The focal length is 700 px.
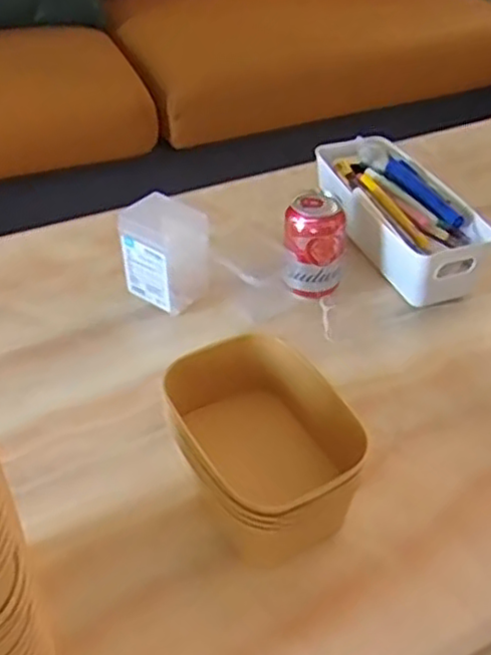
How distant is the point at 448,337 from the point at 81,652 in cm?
44.6

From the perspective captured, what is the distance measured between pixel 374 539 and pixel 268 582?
9.1 cm

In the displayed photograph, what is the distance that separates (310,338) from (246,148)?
0.82 metres

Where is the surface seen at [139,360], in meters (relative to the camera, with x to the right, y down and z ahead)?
(-0.107, 0.033, 0.712)

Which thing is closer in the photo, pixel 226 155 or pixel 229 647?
pixel 229 647

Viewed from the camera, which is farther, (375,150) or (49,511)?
(375,150)

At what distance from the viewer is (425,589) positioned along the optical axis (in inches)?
20.62

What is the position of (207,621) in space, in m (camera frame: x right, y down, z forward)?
(-0.027, 0.212, 0.516)

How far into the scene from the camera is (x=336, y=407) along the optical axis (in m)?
0.55

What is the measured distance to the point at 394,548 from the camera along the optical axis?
0.55 meters

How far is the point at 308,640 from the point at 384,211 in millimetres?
461

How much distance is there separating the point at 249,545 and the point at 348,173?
494mm

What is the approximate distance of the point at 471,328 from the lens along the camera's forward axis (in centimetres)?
73.2

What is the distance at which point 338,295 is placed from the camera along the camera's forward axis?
774mm

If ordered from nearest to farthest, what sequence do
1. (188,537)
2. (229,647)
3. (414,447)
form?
(229,647)
(188,537)
(414,447)

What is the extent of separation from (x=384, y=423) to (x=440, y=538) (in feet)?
0.39

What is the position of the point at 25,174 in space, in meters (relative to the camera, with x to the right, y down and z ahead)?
(-0.444, -0.311, 1.425)

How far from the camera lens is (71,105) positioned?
136.9 cm

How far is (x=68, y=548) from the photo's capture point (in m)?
0.56

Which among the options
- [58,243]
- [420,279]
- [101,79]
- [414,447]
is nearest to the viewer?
[414,447]

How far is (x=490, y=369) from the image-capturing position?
26.84 inches

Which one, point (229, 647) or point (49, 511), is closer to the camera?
point (229, 647)

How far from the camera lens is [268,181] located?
0.92 meters
